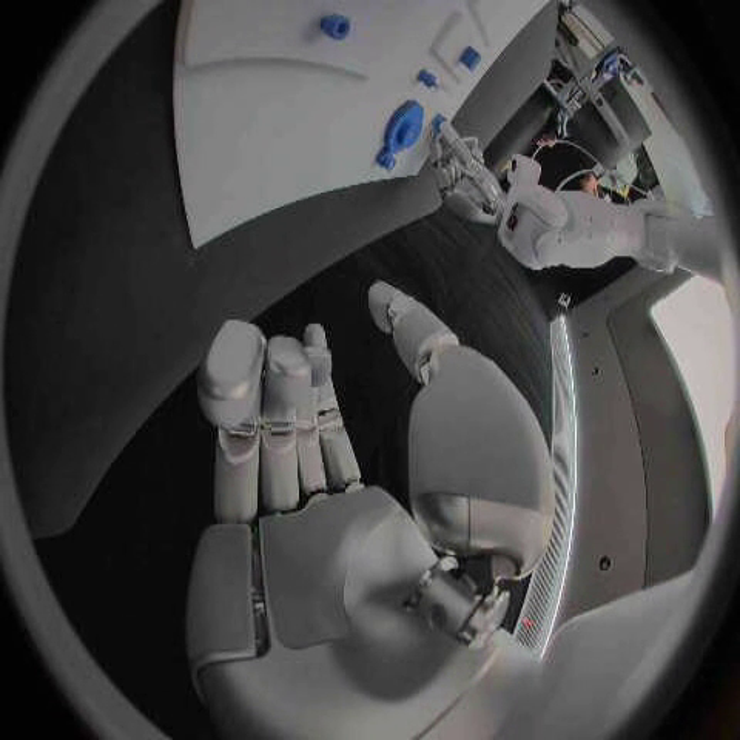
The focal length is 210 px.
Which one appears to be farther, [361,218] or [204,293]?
[361,218]

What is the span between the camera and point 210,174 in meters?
0.093

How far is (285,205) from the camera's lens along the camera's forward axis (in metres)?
0.183

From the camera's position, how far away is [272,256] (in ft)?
0.756

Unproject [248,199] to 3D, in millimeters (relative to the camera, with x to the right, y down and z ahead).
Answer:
(-95, -113, 136)

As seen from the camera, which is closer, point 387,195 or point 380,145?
point 380,145

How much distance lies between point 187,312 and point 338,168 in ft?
0.666

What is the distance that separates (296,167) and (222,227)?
7.7 cm

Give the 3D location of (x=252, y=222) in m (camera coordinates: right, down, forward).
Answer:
(-0.107, -0.113, 0.165)

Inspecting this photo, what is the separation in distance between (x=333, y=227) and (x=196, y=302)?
214 millimetres

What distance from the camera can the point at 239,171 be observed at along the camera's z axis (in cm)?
11.0

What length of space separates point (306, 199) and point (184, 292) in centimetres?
15.1

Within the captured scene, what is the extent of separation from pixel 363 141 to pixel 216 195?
0.157 meters

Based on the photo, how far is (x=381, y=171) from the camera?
247 mm

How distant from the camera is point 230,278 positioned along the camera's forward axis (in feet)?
0.638

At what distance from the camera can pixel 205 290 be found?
6.84 inches

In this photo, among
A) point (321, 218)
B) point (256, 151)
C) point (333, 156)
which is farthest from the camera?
point (321, 218)

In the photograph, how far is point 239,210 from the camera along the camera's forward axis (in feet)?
0.450

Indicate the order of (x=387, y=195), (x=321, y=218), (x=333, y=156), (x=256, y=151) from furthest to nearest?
(x=387, y=195) > (x=321, y=218) > (x=333, y=156) > (x=256, y=151)

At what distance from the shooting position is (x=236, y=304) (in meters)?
0.237

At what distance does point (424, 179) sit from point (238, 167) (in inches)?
17.12

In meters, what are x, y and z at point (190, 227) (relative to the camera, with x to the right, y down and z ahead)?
(-0.128, -0.084, 0.109)
